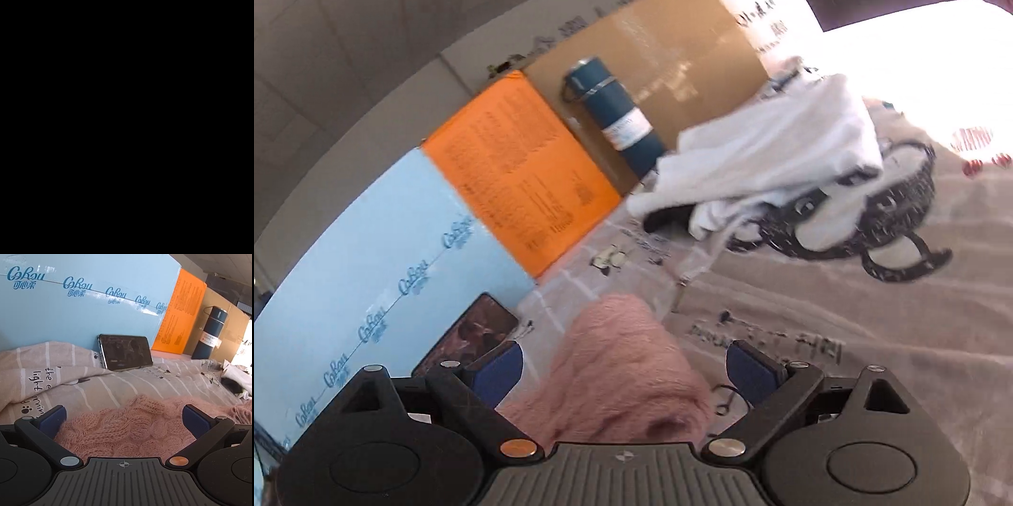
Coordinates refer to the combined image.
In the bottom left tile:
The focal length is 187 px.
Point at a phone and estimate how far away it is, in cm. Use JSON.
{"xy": [125, 352], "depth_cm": 38.4}
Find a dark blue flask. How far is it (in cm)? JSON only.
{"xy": [210, 333], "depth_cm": 60.6}
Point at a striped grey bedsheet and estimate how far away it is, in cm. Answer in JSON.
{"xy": [124, 384], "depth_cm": 28.5}
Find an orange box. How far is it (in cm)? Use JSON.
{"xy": [181, 314], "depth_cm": 58.5}
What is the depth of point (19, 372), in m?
0.19
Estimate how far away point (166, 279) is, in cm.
41.6
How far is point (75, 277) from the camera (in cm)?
25.2
